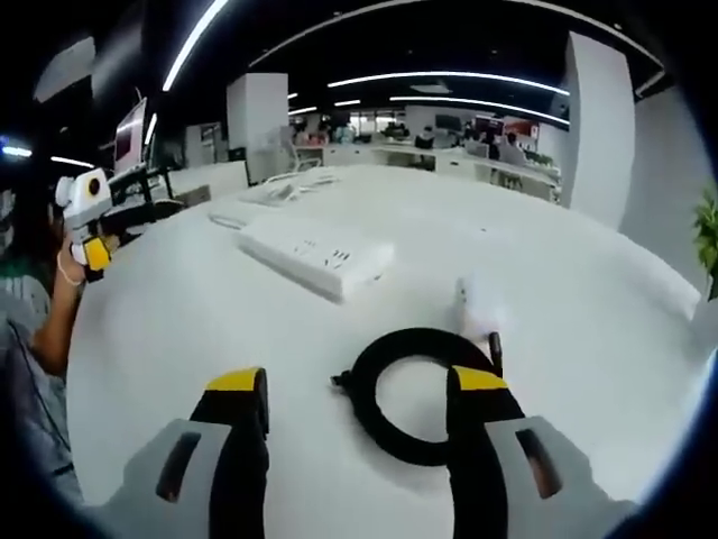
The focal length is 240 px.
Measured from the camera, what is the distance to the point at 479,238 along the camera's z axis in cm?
32.7

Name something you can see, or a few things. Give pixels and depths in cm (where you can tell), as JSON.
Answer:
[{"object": "power strip", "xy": [314, 253], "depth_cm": 23.5}, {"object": "monitor", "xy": [129, 135]}, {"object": "charger", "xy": [477, 301], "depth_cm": 15.2}, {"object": "black coil", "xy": [410, 396], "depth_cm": 12.8}]

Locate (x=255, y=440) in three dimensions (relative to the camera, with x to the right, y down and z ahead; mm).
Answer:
(-37, 62, 63)

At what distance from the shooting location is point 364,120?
4423 mm

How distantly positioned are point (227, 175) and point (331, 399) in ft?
7.358

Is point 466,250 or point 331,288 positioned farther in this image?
point 466,250

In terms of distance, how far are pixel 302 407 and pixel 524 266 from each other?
11.76 inches

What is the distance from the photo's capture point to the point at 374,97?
4.148m

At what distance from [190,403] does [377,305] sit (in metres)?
0.173

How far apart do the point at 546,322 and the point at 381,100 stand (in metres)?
5.381

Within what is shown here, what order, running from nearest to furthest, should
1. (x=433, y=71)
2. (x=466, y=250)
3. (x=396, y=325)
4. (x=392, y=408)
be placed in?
(x=392, y=408)
(x=396, y=325)
(x=466, y=250)
(x=433, y=71)

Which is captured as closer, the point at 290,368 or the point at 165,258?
the point at 290,368

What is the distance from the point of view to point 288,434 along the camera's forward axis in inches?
4.30

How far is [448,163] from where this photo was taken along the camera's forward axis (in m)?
2.024

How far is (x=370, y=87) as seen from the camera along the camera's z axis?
4.047 m

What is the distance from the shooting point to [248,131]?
11.738 ft

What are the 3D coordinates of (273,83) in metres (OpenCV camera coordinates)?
(-1.665, -3.653, 3.407)

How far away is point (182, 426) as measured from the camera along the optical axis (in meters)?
0.051
